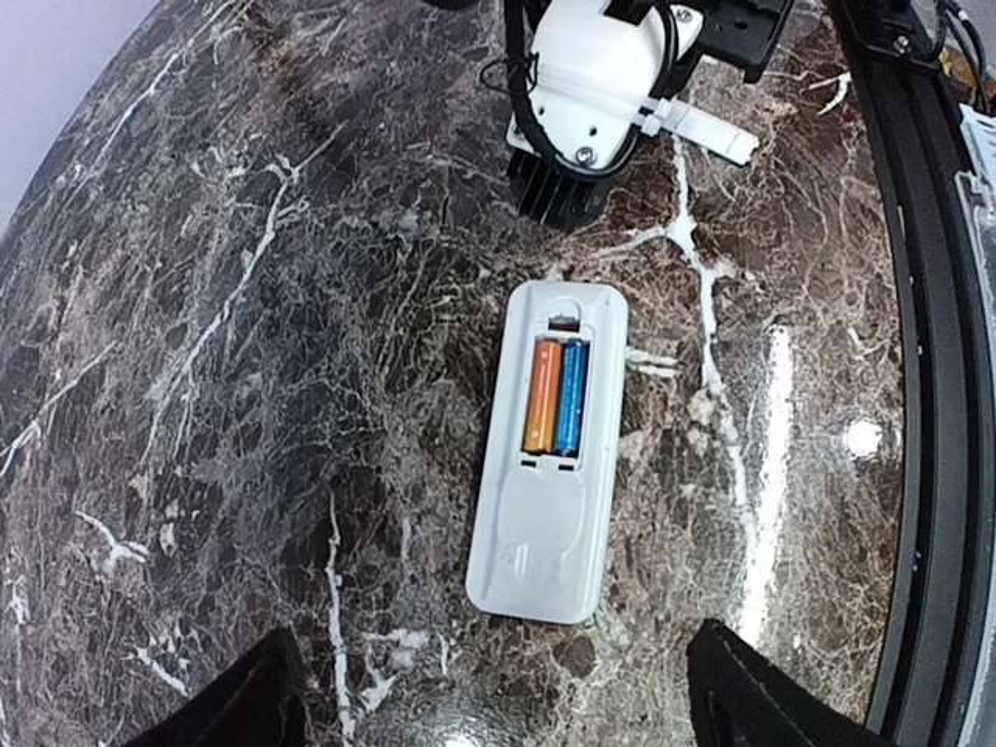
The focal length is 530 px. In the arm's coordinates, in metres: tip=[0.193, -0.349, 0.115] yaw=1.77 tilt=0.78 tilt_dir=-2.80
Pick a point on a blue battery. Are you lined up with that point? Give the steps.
Blue battery: at (576, 350)
Where the gripper would land if it went straight down: (534, 615)
Error right in the image ≈ 0.019 m
Error up in the image ≈ 0.096 m
Image right, in the arm's axes = (cos(yaw), sin(yaw)) = (cos(1.77), sin(1.77)) = (-0.198, 0.980)
Image up, in the arm's axes = (-sin(yaw), cos(yaw)) = (-0.980, -0.198)
Move = error right * image right + error up * image up = 0.019 * (-0.198, 0.980) + 0.096 * (-0.980, -0.198) = (-0.098, 0.000) m
New position = tip + move = (0.193, -0.349) + (-0.098, 0.000) = (0.095, -0.349) m
Distance to move = sqrt((-0.098)^2 + 0.000^2) = 0.098 m
Lined up (within 0.02 m)? 0.098 >= 0.02, so no
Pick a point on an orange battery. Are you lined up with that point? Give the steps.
Orange battery: at (540, 419)
Where the gripper would land if it went straight down: (534, 615)
Error right in the image ≈ 0.004 m
Error up in the image ≈ 0.071 m
Image right, in the arm's axes = (cos(yaw), sin(yaw)) = (cos(1.77), sin(1.77)) = (-0.198, 0.980)
Image up, in the arm's axes = (-sin(yaw), cos(yaw)) = (-0.980, -0.198)
Move = error right * image right + error up * image up = 0.004 * (-0.198, 0.980) + 0.071 * (-0.980, -0.198) = (-0.070, -0.010) m
New position = tip + move = (0.193, -0.349) + (-0.070, -0.010) = (0.123, -0.359) m
Distance to move = sqrt((-0.070)^2 + (-0.010)^2) = 0.071 m
Lined up (within 0.02 m)? 0.071 >= 0.02, so no
